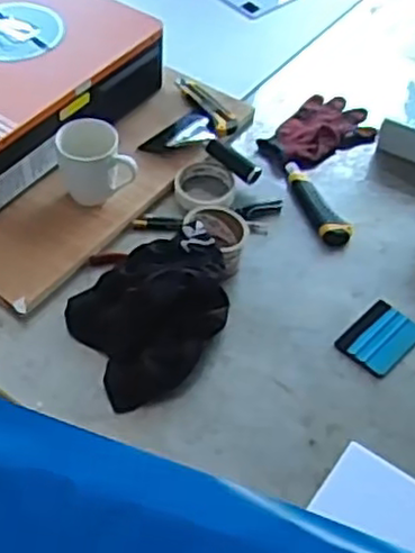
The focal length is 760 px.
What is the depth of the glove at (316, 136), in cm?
118.0
